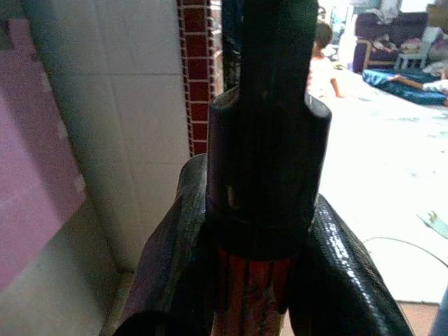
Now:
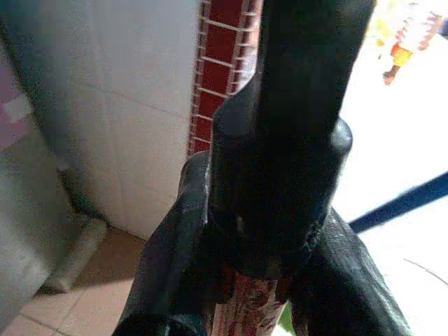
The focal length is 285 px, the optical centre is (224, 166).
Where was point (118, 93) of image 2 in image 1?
[142, 159]
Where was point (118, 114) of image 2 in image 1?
[143, 174]
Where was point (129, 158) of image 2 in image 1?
[154, 205]
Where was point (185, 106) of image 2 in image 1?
[188, 154]
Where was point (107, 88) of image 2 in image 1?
[134, 158]
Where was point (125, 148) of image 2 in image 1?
[150, 198]
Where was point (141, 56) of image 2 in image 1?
[155, 131]
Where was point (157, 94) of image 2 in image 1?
[168, 152]
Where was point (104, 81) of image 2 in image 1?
[132, 154]
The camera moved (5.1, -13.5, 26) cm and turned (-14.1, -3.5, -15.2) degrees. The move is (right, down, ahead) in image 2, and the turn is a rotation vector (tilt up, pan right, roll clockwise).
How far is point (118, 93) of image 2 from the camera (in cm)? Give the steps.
Same point in image 1: (142, 159)
Lens distortion: small
Corrected for the turn = (142, 159) rotated by (14.1, 3.5, 15.2) degrees = (171, 68)
Disparity in x = 171 − 118 = 53 px
Pixels from centre = 171 − 224 = -53 px
Depth = (focal length × move right − pixels from centre × move ahead) / disparity = (285 × 5.1 − (-53) × 26) / 53 = (1453.5 − (-1378)) / 53 = 2831.5 / 53 = 53.4 cm
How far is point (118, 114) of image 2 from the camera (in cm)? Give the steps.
Same point in image 1: (143, 174)
Lens distortion: small
Corrected for the turn = (143, 174) rotated by (14.1, 3.5, 15.2) degrees = (169, 84)
Disparity in x = 169 − 118 = 51 px
Pixels from centre = 169 − 224 = -55 px
Depth = (focal length × move right − pixels from centre × move ahead) / disparity = (285 × 5.1 − (-55) × 26) / 51 = (1453.5 − (-1430)) / 51 = 2883.5 / 51 = 56.5 cm
